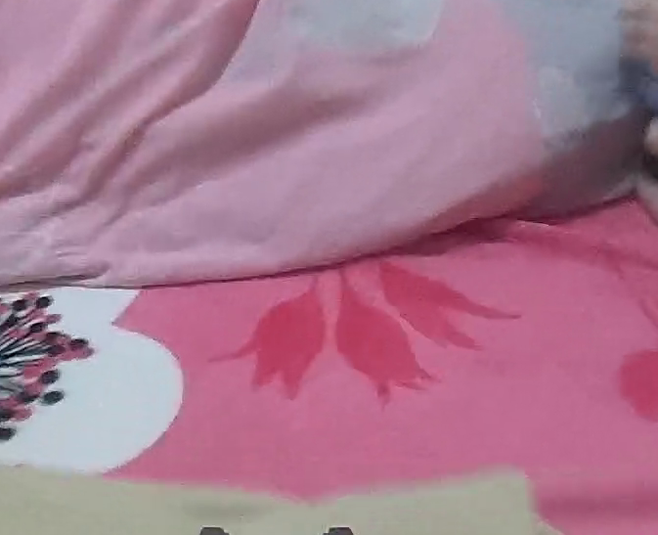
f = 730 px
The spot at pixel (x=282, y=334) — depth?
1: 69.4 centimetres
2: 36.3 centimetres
2
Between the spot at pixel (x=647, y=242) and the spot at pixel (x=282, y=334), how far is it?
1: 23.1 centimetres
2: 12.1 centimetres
1
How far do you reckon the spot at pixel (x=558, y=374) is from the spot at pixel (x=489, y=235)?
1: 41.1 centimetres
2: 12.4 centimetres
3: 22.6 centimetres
2
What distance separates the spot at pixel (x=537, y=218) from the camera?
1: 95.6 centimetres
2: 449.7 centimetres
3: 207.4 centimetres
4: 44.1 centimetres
4
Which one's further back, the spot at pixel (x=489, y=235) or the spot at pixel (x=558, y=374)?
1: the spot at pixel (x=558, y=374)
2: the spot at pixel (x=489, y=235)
2
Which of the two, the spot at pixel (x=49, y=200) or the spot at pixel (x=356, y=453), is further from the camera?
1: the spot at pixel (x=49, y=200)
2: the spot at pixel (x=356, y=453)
1
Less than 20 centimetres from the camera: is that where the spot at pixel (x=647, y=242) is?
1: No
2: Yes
1
